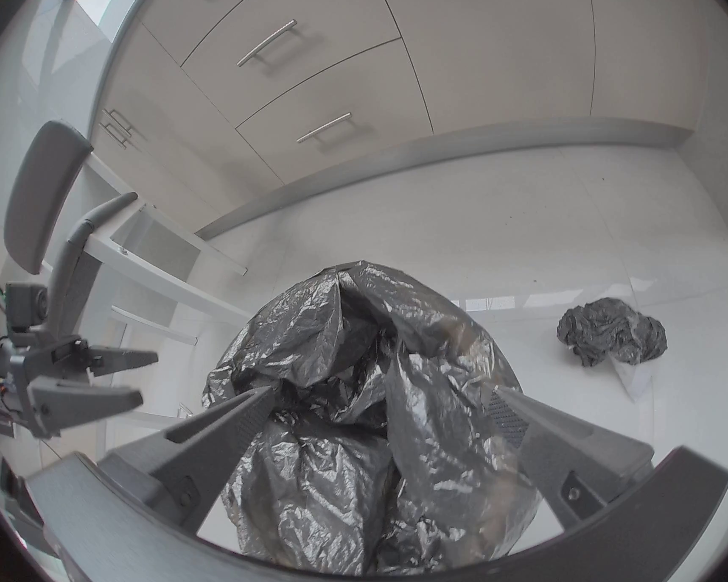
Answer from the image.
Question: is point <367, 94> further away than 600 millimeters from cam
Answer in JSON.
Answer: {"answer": false}

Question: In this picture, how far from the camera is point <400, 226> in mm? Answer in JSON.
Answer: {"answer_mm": 493}

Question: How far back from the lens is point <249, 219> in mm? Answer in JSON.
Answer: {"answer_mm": 887}

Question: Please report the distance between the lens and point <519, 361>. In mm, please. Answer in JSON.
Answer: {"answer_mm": 282}

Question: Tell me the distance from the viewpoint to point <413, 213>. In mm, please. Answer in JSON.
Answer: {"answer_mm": 492}

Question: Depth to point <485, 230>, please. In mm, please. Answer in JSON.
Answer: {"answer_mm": 393}

